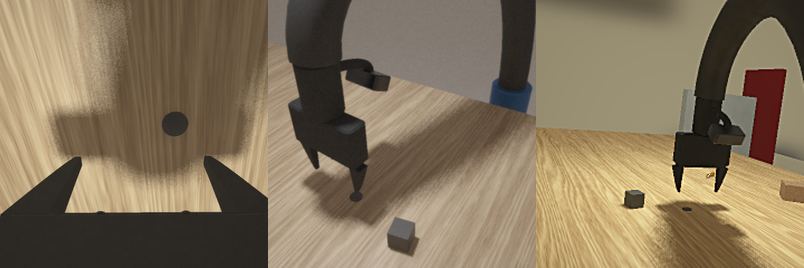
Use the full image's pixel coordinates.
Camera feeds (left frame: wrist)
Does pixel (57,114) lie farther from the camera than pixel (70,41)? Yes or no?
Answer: yes
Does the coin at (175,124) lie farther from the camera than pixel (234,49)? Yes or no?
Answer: yes
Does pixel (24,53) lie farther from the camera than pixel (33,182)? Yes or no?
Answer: no
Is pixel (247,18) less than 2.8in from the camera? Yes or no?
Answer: no
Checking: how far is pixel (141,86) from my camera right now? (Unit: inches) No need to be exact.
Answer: 6in
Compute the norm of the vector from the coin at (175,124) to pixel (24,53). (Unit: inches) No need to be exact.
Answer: 5in
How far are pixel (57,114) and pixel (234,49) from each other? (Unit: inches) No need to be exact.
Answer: 5in
